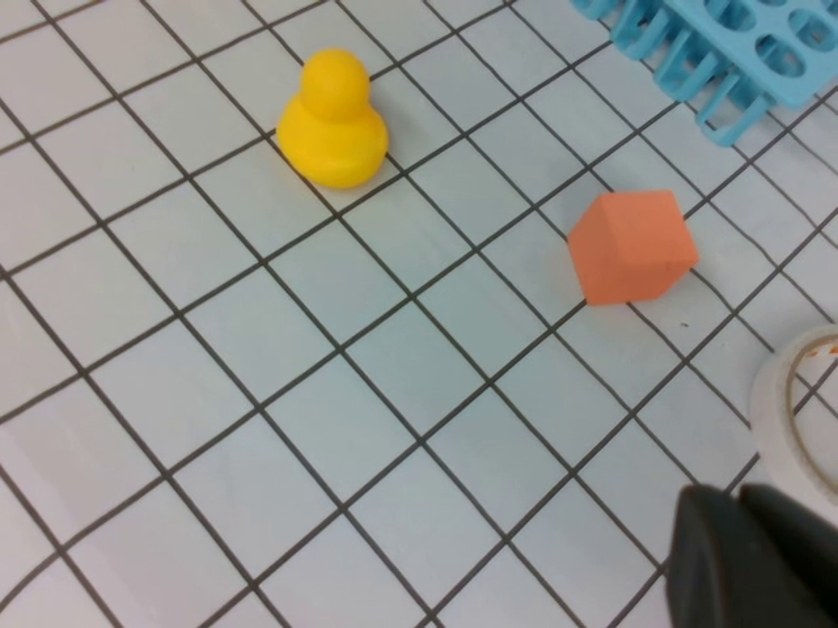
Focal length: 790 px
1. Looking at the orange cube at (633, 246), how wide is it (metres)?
~0.051 metres.
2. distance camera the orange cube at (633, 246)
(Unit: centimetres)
~33.1 centimetres.
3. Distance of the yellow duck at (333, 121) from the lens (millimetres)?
~336 millimetres.
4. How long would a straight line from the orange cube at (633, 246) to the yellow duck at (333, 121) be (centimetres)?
~13.7 centimetres.
